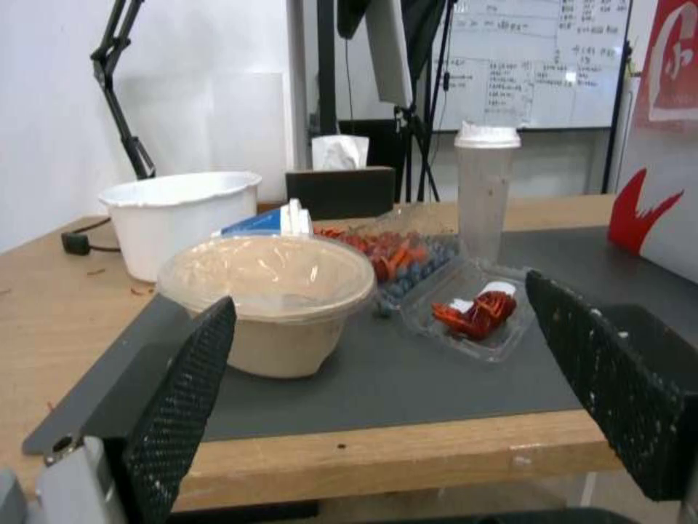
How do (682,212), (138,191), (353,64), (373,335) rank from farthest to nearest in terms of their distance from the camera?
(353,64)
(138,191)
(682,212)
(373,335)

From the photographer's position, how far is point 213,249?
0.39 meters

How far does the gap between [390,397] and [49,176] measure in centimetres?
91.8

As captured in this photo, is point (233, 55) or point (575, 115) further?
point (575, 115)

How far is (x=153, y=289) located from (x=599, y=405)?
51.8cm

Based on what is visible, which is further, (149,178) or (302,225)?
(149,178)

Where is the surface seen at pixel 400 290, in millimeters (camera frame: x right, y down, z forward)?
(60, 21, 410)

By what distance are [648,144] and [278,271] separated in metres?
0.54

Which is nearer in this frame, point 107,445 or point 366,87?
point 107,445

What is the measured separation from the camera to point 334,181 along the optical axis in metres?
0.74

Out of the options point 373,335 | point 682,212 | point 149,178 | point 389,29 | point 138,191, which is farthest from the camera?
point 389,29

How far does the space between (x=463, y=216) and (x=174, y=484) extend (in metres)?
0.50

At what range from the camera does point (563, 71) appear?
102.77 inches

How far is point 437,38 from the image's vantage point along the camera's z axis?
242.6 cm

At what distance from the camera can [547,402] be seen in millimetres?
278

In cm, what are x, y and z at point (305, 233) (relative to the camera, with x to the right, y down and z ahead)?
(-4.9, -2.8, 40.7)

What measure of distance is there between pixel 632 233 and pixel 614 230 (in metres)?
0.04

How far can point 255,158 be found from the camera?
78.9 centimetres

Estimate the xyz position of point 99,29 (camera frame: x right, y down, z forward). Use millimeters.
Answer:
(-530, -378, 744)

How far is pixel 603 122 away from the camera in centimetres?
277.8

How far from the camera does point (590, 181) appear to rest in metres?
3.09

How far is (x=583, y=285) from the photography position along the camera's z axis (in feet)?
1.50

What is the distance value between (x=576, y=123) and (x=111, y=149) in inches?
121.45
